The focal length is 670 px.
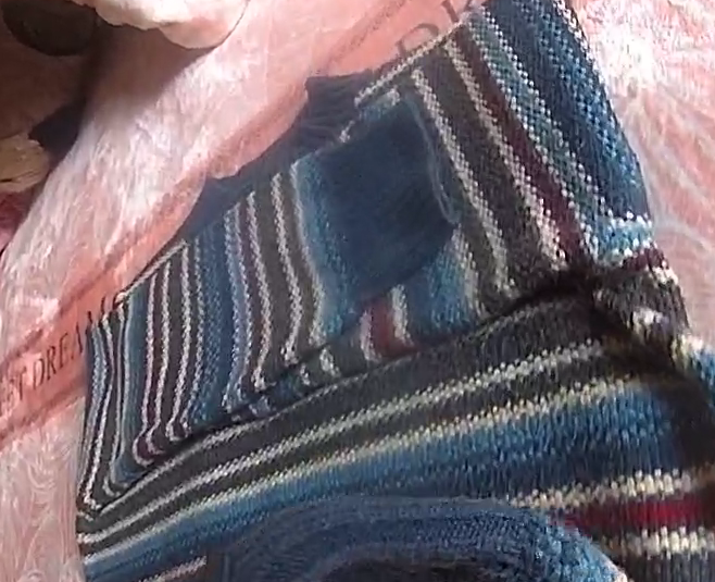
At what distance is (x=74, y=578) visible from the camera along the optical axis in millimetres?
546

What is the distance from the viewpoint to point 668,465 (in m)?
0.218

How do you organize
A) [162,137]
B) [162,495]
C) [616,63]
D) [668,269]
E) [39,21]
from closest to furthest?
1. [668,269]
2. [616,63]
3. [162,495]
4. [162,137]
5. [39,21]

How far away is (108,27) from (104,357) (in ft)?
1.968

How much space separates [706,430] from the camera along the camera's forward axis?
0.683 ft

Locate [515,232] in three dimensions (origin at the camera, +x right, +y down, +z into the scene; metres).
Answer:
(0.070, -0.027, 0.289)

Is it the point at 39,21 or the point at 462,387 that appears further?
the point at 39,21

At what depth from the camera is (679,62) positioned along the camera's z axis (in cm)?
27.9

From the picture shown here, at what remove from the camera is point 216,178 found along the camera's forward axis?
0.550 m

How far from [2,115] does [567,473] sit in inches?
35.60

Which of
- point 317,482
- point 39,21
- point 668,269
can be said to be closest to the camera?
point 668,269

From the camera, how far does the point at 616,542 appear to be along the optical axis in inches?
8.73

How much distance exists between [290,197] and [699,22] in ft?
0.868

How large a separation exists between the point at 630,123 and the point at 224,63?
0.439m

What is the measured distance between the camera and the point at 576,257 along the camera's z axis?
0.255 meters

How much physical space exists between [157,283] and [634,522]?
0.412 meters

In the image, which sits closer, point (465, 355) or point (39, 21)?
point (465, 355)

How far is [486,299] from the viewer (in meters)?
0.291

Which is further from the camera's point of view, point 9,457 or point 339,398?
point 9,457

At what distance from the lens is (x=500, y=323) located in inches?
11.83

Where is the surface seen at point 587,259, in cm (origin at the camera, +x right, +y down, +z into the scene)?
(9.0, -1.4, 25.1)

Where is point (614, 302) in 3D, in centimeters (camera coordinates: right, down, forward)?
(10.2, 0.2, 25.1)

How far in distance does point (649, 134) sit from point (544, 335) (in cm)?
10.6
